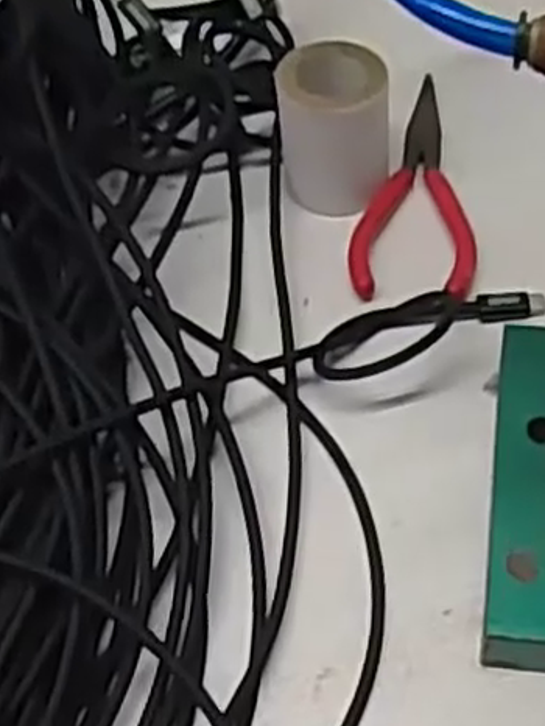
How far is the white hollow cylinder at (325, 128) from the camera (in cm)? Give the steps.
Edge pixels: (331, 40), (331, 217)
Actual span across the line of sight ≈ 6.7 cm
Span in the image = 217 - 40 = 177 px
Focal length ≈ 1070 px
Depth = focal length * actual span / span in the image = 1070 * 6.7 / 177 = 40.5 cm
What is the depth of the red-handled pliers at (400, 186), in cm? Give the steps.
Edge pixels: (430, 76), (362, 301)
Actual span across the line of sight ≈ 9.3 cm
Span in the image = sqrt((430 - 362)^2 + (301 - 76)^2) = 235 px
Depth = focal length * actual span / span in the image = 1070 * 9.3 / 235 = 42.3 cm
